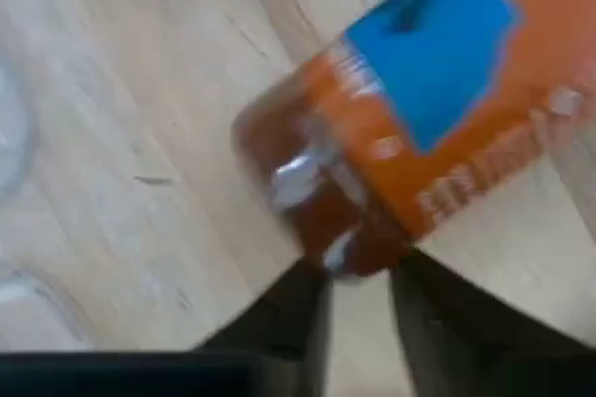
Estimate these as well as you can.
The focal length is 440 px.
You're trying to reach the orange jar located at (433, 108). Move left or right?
right
